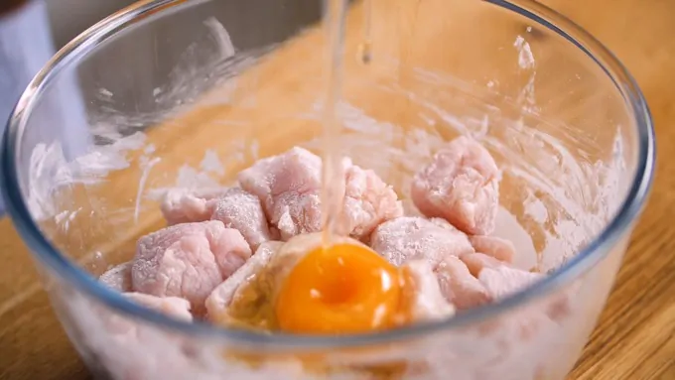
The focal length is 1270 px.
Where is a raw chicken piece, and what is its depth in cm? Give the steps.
Location: (188, 260)
Edge pixels: (131, 275), (247, 245)
Apparent size = √((247 - 131)² + (275 - 245)²) = 120 px
True size ≈ 4.1 cm
Depth = focal length · true size / apparent size = 1270 · 4.1 / 120 = 43.4 cm
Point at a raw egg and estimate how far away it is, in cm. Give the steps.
Location: (339, 292)
Edge pixels: (276, 302), (402, 283)
Apparent size = √((402 - 276)² + (302 - 283)²) = 127 px
True size ≈ 3.9 cm
Depth = focal length · true size / apparent size = 1270 · 3.9 / 127 = 39.0 cm
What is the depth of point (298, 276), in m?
0.397
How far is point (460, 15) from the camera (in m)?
0.499
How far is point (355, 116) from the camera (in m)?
0.525
